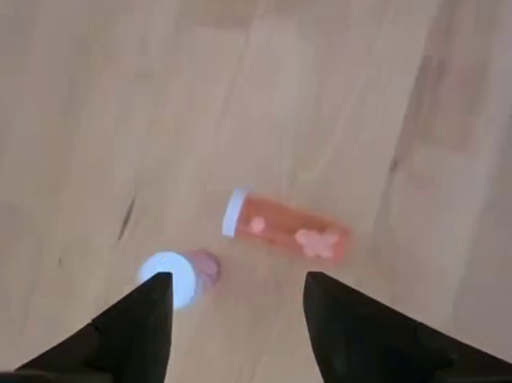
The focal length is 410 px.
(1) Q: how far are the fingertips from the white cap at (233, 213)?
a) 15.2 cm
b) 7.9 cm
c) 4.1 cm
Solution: a) 15.2 cm
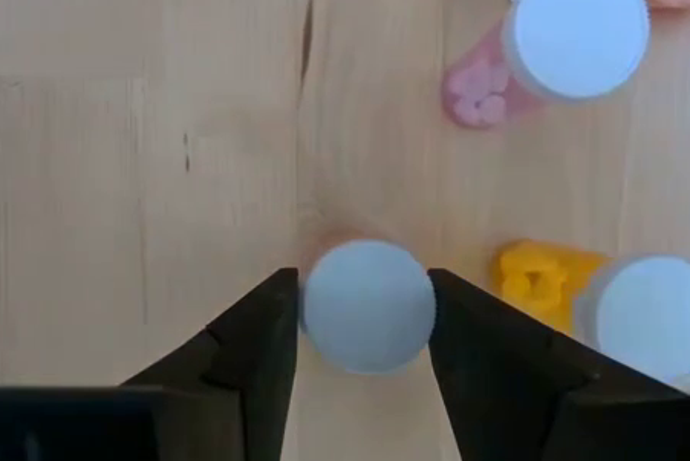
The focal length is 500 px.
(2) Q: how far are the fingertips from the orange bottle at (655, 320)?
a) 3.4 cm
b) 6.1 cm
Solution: b) 6.1 cm
